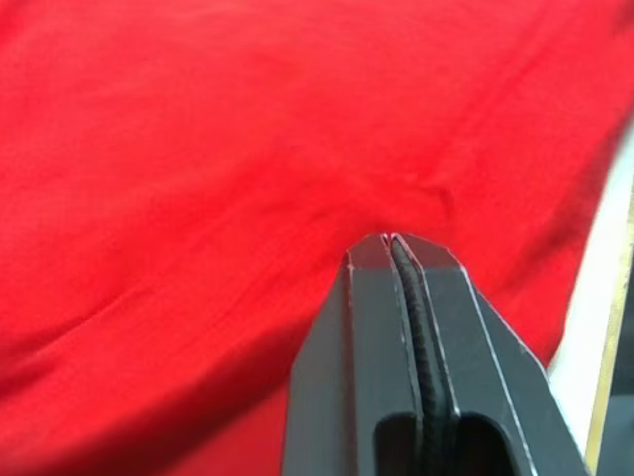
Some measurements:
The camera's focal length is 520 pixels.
The surface at (33,448) is how far from the surface at (587,398) (centimetres)? Leave out the unit.

13.0

The surface at (624,173) is how far from the surface at (436,90) (centimetres)? Leave out the unit.

7.5

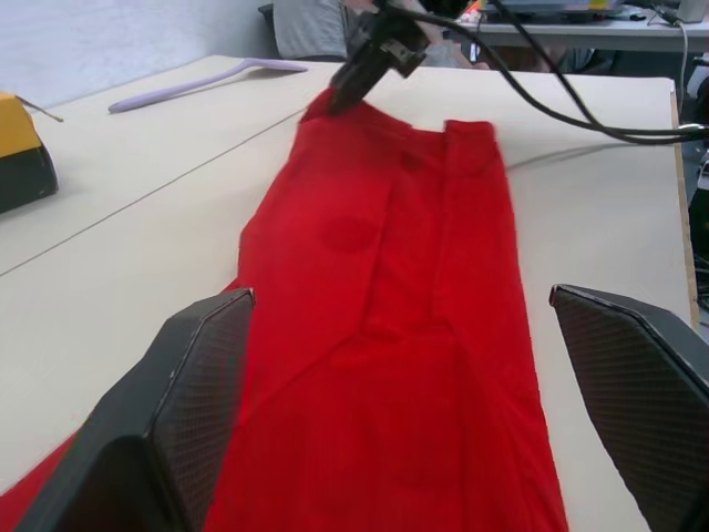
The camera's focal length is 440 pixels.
The surface at (156,54) is how far from the surface at (658,425) (centimetres)? Leave out the unit.

86.3

The surface at (20,449) is how far from the surface at (191,22) (centimetres)? Leave out the unit.

79.2

